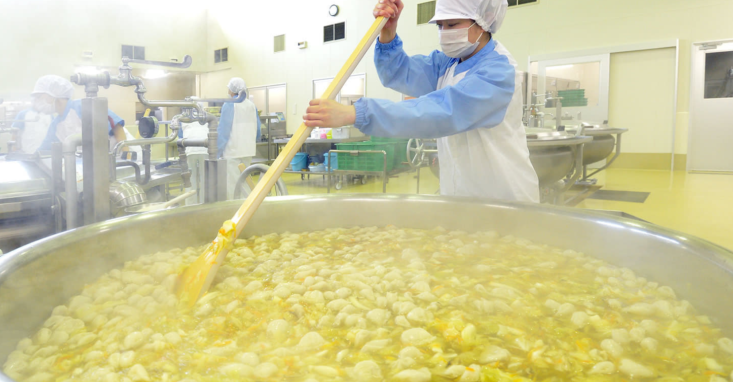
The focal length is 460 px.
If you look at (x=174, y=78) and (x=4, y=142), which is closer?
(x=4, y=142)

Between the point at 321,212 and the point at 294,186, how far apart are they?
5.42 metres

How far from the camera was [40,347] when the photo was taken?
740mm

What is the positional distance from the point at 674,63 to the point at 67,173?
8.15m

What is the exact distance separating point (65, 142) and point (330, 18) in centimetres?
945

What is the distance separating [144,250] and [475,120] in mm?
999

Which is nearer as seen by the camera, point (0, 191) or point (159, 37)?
point (0, 191)

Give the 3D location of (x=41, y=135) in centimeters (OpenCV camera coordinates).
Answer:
(-270, -46, 361)

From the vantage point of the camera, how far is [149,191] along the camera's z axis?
219cm

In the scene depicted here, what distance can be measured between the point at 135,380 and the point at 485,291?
687 mm

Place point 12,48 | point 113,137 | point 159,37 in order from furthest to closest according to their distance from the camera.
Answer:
point 113,137 → point 159,37 → point 12,48

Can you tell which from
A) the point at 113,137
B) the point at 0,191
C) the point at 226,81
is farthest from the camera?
the point at 226,81

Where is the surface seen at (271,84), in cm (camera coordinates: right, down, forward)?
(-239, -266, 1123)

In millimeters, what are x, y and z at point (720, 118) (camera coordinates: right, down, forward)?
(5168, -1057, 7031)

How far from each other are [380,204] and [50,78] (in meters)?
2.74

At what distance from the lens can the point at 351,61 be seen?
1.26 m

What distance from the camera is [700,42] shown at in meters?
6.90

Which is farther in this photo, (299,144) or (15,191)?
(15,191)

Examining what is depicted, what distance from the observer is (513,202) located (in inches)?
50.6

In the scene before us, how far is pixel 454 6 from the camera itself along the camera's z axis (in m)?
1.58

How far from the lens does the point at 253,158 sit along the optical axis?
20.7ft

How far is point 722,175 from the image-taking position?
6.94 meters

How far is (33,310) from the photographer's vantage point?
0.79 metres
